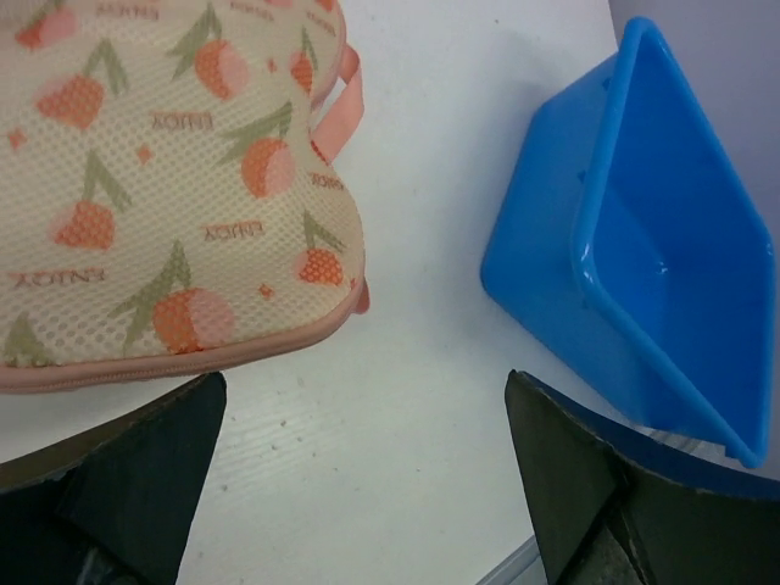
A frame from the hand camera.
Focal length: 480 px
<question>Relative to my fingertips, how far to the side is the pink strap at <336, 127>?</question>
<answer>1.1in to the left, more or less.</answer>
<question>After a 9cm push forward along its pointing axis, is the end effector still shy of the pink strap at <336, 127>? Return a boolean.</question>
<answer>True</answer>
